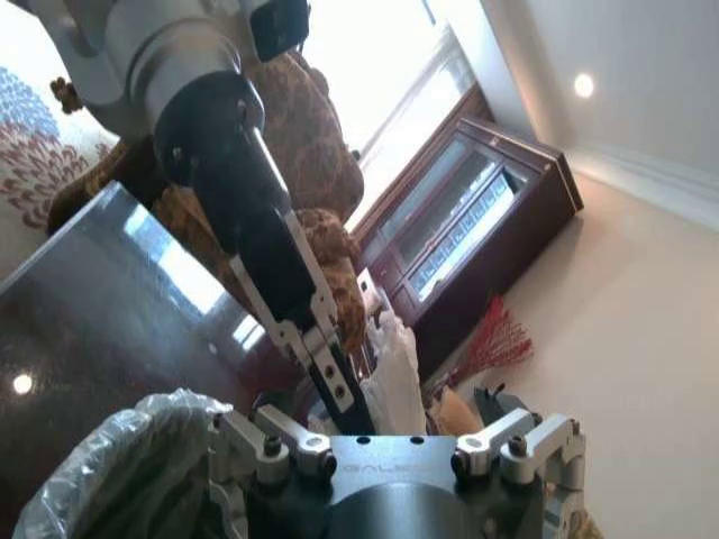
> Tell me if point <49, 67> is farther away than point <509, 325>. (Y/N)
N
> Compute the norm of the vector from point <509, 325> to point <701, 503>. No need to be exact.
The straight-line distance between point <509, 325> and point <701, 503> is 1.2 m.
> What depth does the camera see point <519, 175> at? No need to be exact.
In this image, the depth of point <519, 175> is roughly 2.8 m.
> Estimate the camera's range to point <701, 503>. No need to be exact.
The estimated depth of point <701, 503> from the camera is 1.6 m.
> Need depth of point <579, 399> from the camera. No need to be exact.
Point <579, 399> sits 2.2 m from the camera.
